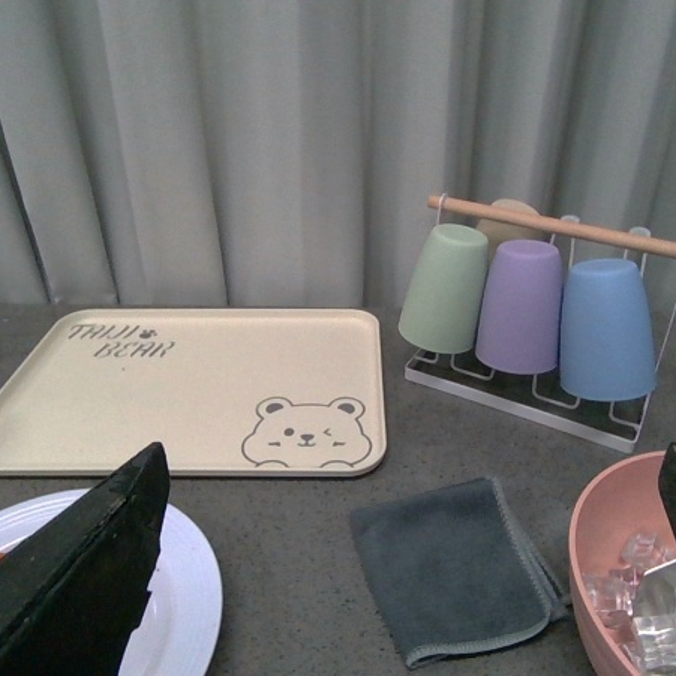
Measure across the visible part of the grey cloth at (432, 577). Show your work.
True size ≈ 12.3 cm
Opposite edges: (372, 593), (536, 551)
Size in pixels = √((536 − 372)² + (593 − 551)²) = 169 px
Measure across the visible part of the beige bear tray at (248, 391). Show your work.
True size ≈ 38.8 cm
Opposite edges: (0, 392), (381, 392)
Size in pixels = 381 − 0 = 381 px
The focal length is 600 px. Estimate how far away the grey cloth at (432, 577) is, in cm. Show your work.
Distance = focal length × true size / size in pixels = 600 × 12.3 / 169 = 43.7 cm
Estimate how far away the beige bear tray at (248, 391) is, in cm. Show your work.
Distance = focal length × true size / size in pixels = 600 × 38.8 / 381 = 61.1 cm
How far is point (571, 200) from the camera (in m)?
0.738
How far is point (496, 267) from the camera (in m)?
0.537
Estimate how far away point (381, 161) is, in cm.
71.1
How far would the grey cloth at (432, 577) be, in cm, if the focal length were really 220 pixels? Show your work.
Distance = focal length × true size / size in pixels = 220 × 12.3 / 169 = 16.0 cm
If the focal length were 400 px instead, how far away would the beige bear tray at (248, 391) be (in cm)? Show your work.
Distance = focal length × true size / size in pixels = 400 × 38.8 / 381 = 40.7 cm
